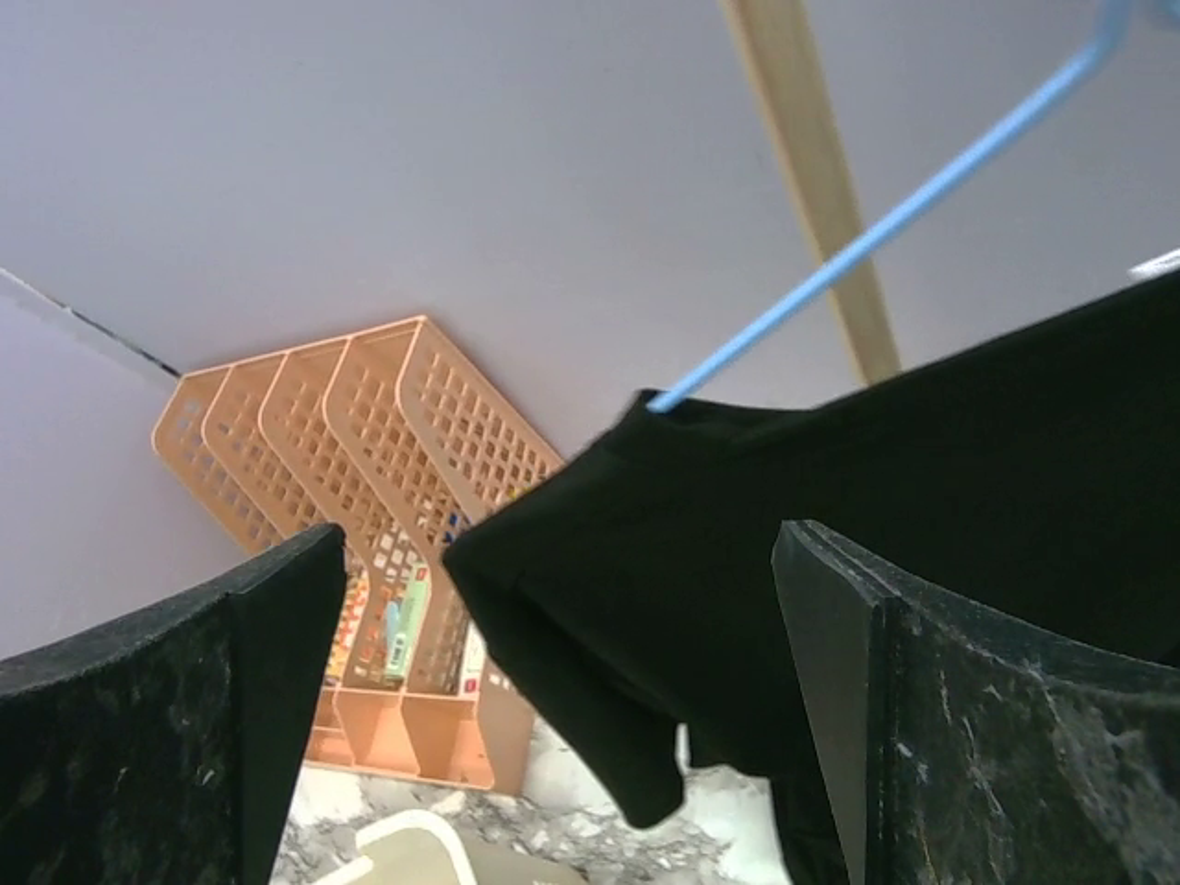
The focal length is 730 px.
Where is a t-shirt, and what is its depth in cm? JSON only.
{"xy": [1009, 471], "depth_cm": 20.7}
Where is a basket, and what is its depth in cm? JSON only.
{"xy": [371, 432], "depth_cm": 64.0}
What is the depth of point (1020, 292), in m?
0.471
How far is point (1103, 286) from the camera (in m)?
0.455
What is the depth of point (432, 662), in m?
0.671
